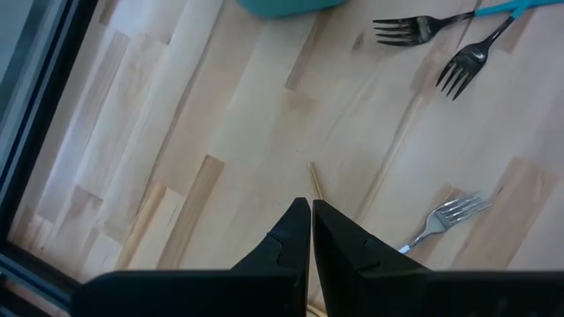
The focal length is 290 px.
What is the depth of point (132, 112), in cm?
30.9
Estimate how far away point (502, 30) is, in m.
0.252
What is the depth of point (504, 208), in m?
0.258
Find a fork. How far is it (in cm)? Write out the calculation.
Position in the image: (461, 208)
Edge pixels: (434, 209), (445, 230)
Span in pixels = sqrt((445 - 434)^2 + (230 - 209)^2) = 24 px
Physical span: about 2.2 cm
Distance = focal length * physical span / span in pixels = 290 * 2.2 / 24 = 26.6 cm
